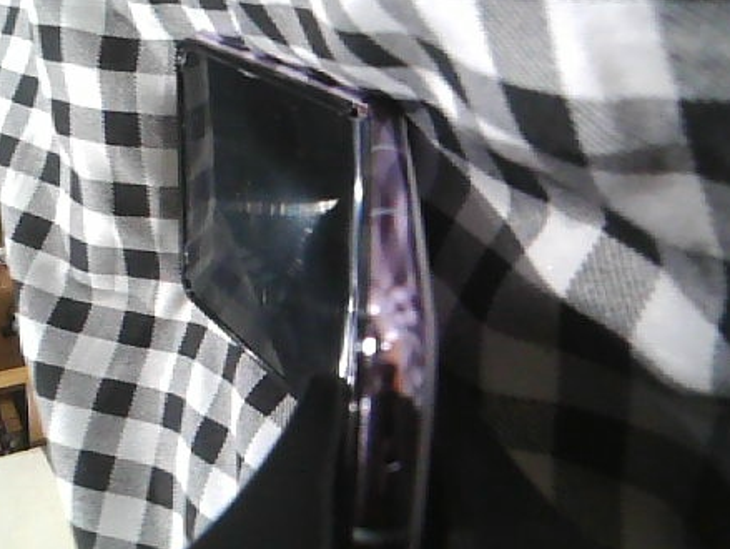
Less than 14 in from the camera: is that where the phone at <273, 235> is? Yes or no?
Yes
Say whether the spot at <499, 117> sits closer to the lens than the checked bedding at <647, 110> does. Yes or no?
No
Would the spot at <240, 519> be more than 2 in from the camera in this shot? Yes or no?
Yes
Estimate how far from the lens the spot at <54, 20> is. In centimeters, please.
About 21.7 cm
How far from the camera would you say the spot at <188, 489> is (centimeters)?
About 22.4 cm
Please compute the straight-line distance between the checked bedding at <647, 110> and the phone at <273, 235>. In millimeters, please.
About 97 mm
